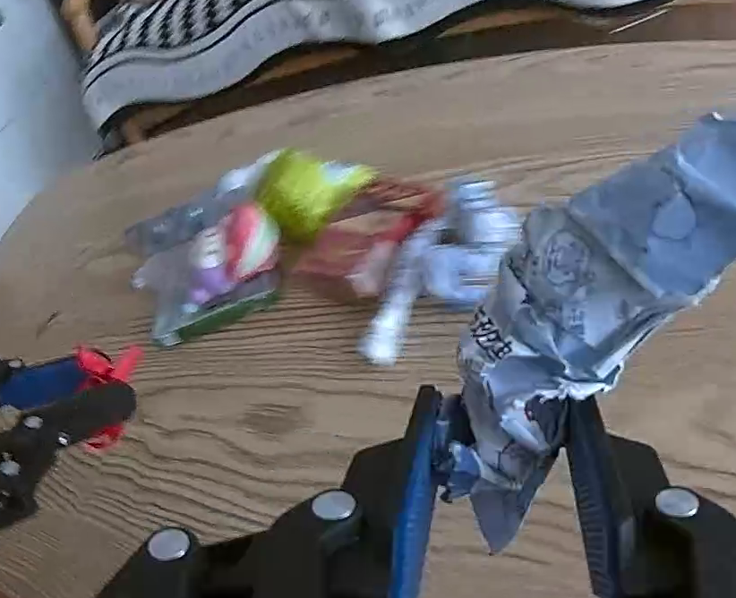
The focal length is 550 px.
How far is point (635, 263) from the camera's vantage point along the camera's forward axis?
0.082 metres

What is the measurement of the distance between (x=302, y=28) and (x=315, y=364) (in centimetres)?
85.8

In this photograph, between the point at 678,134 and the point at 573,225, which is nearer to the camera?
the point at 573,225

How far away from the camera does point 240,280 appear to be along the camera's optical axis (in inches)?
14.23

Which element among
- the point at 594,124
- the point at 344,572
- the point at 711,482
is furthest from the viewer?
the point at 594,124

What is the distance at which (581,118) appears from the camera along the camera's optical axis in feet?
1.292

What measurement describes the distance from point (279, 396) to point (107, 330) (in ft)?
0.688

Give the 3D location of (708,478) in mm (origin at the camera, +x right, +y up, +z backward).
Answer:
(150, -86, -206)

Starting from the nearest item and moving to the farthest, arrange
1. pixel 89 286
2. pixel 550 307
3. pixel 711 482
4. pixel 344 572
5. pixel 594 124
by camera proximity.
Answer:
1. pixel 344 572
2. pixel 550 307
3. pixel 711 482
4. pixel 594 124
5. pixel 89 286

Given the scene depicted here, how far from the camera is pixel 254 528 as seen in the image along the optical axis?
281 millimetres

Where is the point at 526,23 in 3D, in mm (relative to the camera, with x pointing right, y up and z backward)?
(290, 546, -958)

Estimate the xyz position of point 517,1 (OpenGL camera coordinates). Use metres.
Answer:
(0.245, 0.538, -0.862)

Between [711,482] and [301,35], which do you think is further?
[301,35]

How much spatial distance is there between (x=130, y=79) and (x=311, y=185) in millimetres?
996

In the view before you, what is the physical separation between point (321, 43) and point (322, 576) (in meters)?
1.070

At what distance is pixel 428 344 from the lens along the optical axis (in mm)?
315

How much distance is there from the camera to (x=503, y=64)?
48.4 centimetres

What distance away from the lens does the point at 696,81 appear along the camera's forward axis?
0.380 metres

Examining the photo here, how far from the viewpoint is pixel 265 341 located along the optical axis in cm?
36.4

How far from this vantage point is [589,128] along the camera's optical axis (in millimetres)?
384

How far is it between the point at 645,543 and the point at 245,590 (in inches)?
2.28

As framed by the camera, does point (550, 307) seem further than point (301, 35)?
No

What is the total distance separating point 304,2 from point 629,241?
40.71 inches
